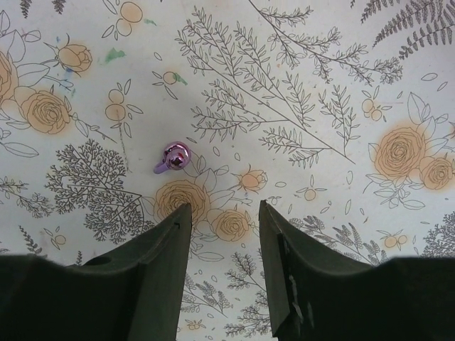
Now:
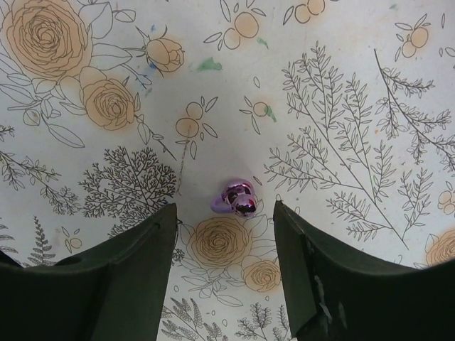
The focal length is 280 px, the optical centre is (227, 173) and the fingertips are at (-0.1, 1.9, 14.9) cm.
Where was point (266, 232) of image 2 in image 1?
[218, 184]
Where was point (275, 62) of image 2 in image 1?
[167, 35]
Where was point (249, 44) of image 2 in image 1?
[139, 27]
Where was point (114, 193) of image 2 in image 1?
[76, 187]
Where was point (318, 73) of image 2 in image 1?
[206, 32]
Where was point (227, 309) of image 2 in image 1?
[212, 265]
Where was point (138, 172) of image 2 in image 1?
[89, 163]
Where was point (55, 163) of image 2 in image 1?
[20, 175]
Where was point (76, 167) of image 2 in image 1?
[38, 173]
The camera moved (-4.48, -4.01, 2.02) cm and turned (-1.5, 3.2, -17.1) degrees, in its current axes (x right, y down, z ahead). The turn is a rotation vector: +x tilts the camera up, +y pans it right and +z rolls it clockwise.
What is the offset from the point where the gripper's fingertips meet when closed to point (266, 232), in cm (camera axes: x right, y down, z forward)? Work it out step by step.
In image 1: (218, 184)
Lens distortion: small
With the camera's turn undone = (218, 184) rotated by (1.5, -3.2, 17.1) degrees = (201, 171)
Parallax in x = 201 - 266 = -65 px
Pixels from centre = 201 - 227 = -26 px
Depth = (focal length · move right - pixels from centre · move ahead) / parallax = (280 · (-4.48) - (-26) · 2.02) / (-65) = (-1254.4 - (-52.52)) / (-65) = -1201.88 / (-65) = 18.5 cm
Right of the camera = (x - centre x) · depth / focal length = (266 - 227) · 18.5 / 280 = 2.6 cm
Down from the camera = (y - centre y) · depth / focal length = (232 - 173) · 18.5 / 280 = 3.9 cm
From the fingertips = (right, down, depth) - fingertips = (2.6, 3.9, 18.5) - (-0.1, 1.9, 14.9) = (2.7, 2.0, 3.6) cm
Would the fingertips close on that exact spot? no
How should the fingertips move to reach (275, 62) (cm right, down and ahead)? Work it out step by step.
In image 1: (167, 35)
Lens distortion: small
With the camera's turn undone = (167, 35) rotated by (1.5, -3.2, 17.1) degrees = (195, 10)
Parallax in x = 195 - 275 = -80 px
Pixels from centre = 195 - 227 = -32 px
Depth = (focal length · move right - pixels from centre · move ahead) / parallax = (280 · (-4.48) - (-32) · 2.02) / (-80) = (-1254.4 - (-64.64)) / (-80) = -1189.76 / (-80) = 14.9 cm
Right of the camera = (x - centre x) · depth / focal length = (275 - 227) · 14.9 / 280 = 2.6 cm
Down from the camera = (y - centre y) · depth / focal length = (62 - 173) · 14.9 / 280 = -5.9 cm
From the fingertips = (right, down, depth) - fingertips = (2.6, -5.9, 14.9) - (-0.1, 1.9, 14.9) = (2.7, -7.8, 0.0) cm
Would the fingertips close on that exact spot? no
